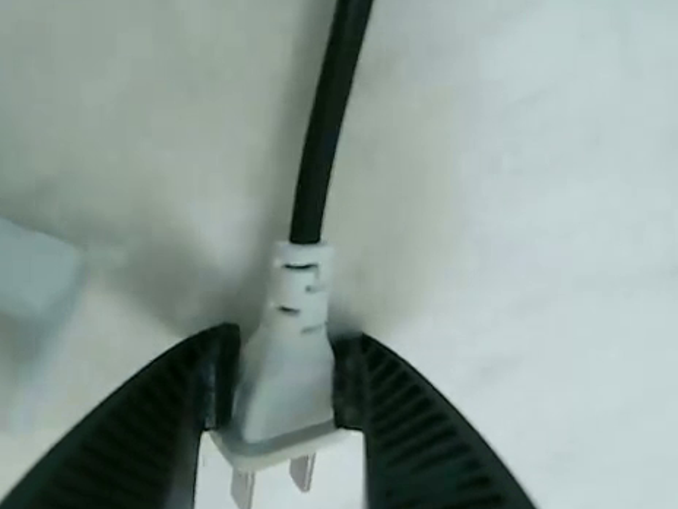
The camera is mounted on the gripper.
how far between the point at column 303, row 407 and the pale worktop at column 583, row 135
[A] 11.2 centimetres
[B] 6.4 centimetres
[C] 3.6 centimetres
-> B
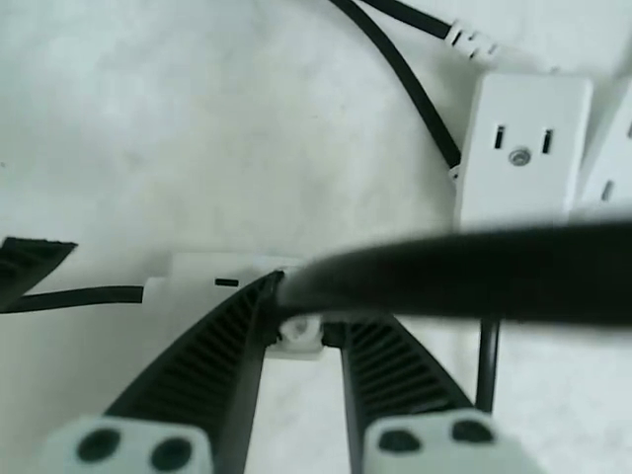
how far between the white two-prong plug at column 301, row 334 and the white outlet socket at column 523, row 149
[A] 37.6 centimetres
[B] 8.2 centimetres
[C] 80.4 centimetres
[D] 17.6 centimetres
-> B
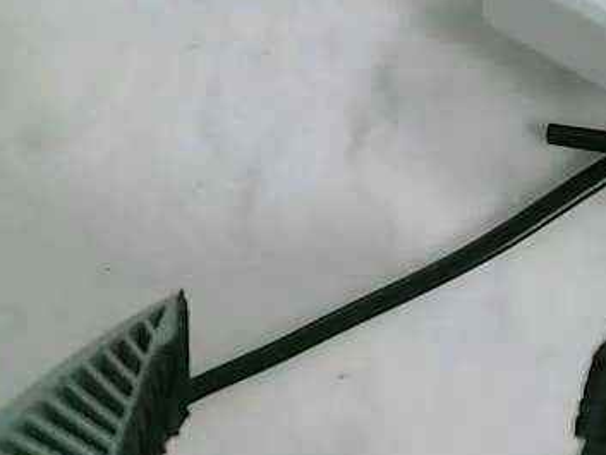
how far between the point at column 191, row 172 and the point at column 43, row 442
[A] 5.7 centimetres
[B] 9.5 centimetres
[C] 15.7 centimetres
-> B
